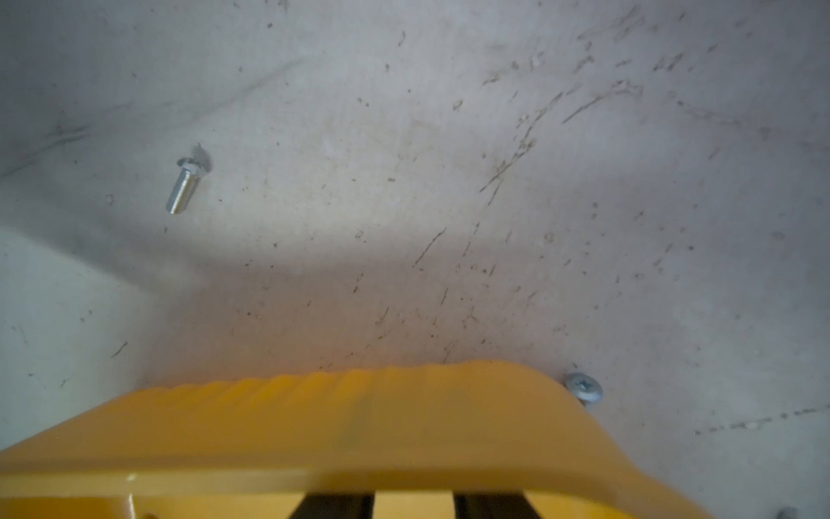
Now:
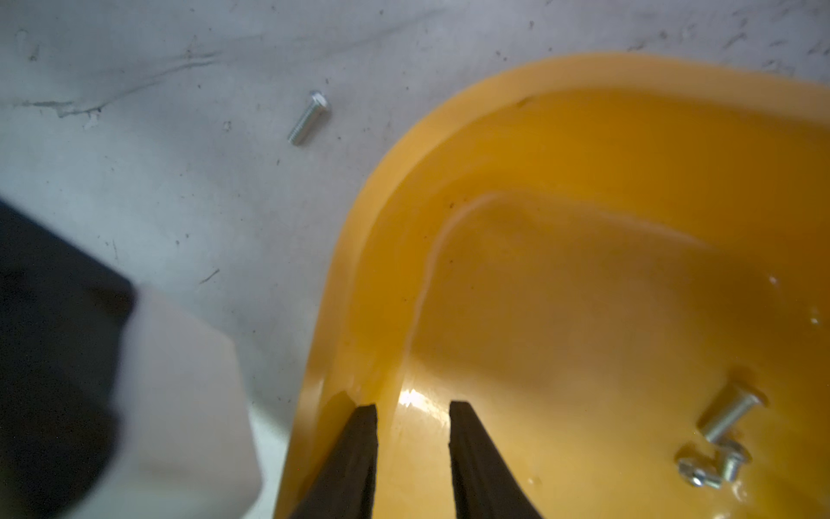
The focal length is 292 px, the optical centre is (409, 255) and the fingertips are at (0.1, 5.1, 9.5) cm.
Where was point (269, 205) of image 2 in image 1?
[163, 272]
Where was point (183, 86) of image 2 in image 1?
[60, 163]
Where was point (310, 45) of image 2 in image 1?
[177, 110]
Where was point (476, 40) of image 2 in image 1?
[337, 88]
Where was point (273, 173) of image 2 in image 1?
[163, 241]
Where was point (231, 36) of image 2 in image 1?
[98, 108]
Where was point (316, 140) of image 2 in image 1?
[199, 205]
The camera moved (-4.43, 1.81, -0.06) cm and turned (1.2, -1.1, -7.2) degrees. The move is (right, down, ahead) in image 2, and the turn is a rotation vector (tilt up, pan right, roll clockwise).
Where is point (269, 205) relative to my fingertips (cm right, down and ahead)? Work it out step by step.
Match in image 1: (163, 272)
Lens distortion: small
With the camera's turn undone = (163, 272) rotated by (-1.2, 1.1, 7.2) degrees = (172, 248)
Disparity in x = 172 - 269 = -97 px
Pixels from centre = 172 - 409 = -237 px
Depth = (focal length * move right - pixels from centre * move ahead) / disparity = (292 * (-4.43) - (-237) * (-0.06)) / (-97) = (-1293.56 - 14.22) / (-97) = -1307.78 / (-97) = 13.5 cm
Right of the camera ≈ -6.5 cm
Down from the camera ≈ -2.1 cm
Offset = (right, down, depth) - fingertips = (-6.5, -2.1, 13.5) - (0.1, 5.1, 9.5) = (-6.6, -7.2, 4.0) cm
Between the fingers? no
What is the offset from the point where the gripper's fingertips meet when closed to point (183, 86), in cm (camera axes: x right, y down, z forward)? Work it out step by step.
Match in image 1: (60, 163)
Lens distortion: small
With the camera's turn undone = (60, 163) rotated by (-1.2, 1.1, 7.2) degrees = (89, 130)
Disparity in x = 89 - 183 = -94 px
Pixels from centre = 89 - 409 = -320 px
Depth = (focal length * move right - pixels from centre * move ahead) / disparity = (292 * (-4.43) - (-320) * (-0.06)) / (-94) = (-1293.56 - 19.2) / (-94) = -1312.76 / (-94) = 14.0 cm
Right of the camera ≈ -10.9 cm
Down from the camera ≈ -7.6 cm
Offset = (right, down, depth) - fingertips = (-10.9, -7.6, 14.0) - (0.1, 5.1, 9.5) = (-11.0, -12.7, 4.5) cm
Between the fingers? no
